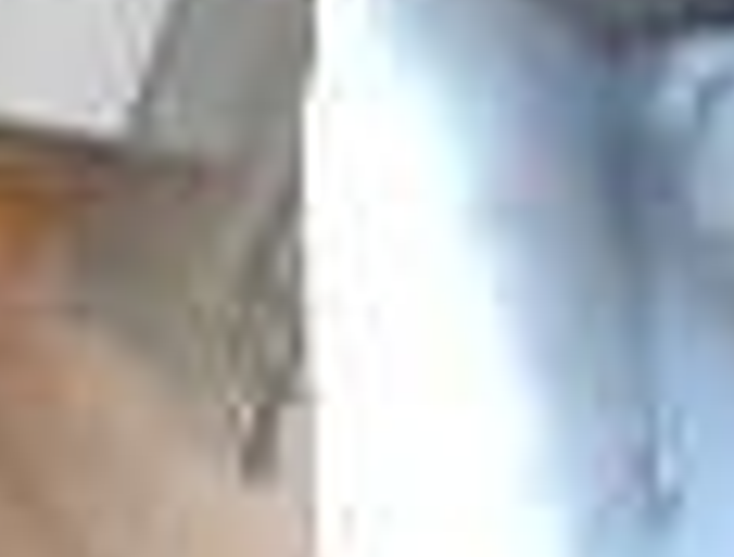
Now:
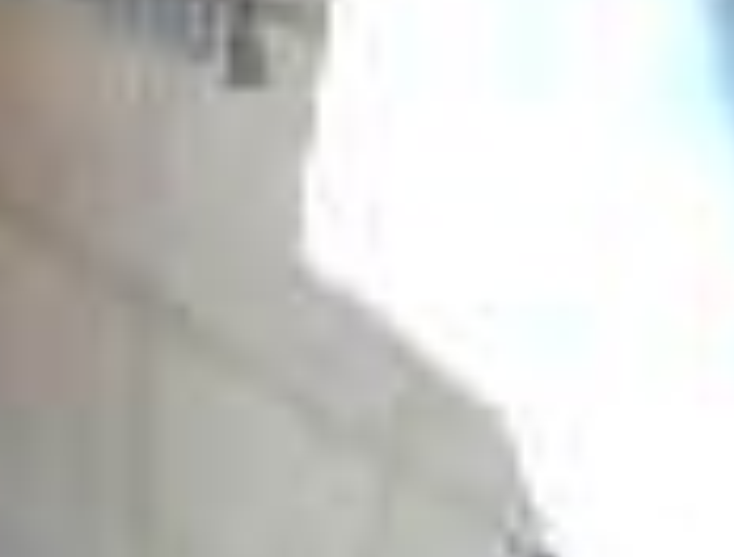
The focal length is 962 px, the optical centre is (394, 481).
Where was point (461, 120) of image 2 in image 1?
out of view
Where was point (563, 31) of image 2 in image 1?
out of view
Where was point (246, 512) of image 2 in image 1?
out of view
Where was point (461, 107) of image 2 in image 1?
out of view
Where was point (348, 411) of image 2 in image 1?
out of view
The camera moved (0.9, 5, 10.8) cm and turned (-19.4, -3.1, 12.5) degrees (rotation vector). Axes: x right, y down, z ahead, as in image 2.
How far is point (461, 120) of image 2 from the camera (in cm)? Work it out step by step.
In image 1: out of view, so can't triangulate
Estimated depth ≈ 13.3 cm
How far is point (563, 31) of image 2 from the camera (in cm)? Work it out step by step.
In image 1: out of view, so can't triangulate
Estimated depth ≈ 14.5 cm
